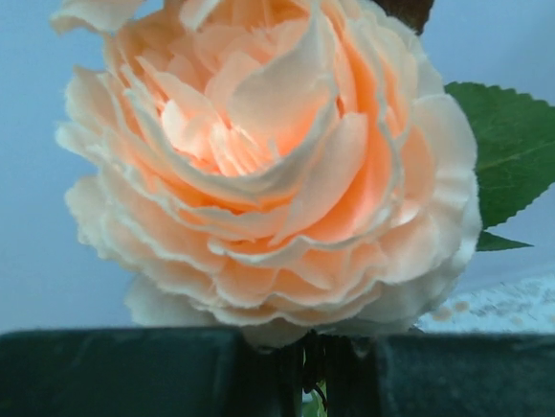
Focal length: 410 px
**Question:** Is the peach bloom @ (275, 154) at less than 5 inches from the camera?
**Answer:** Yes

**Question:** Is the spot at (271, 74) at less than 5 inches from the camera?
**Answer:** Yes

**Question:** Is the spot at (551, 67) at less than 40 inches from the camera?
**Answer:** Yes

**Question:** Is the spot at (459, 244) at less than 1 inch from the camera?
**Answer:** No

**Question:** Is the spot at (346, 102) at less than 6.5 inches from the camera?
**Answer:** Yes

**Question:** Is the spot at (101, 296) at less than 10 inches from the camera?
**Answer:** No

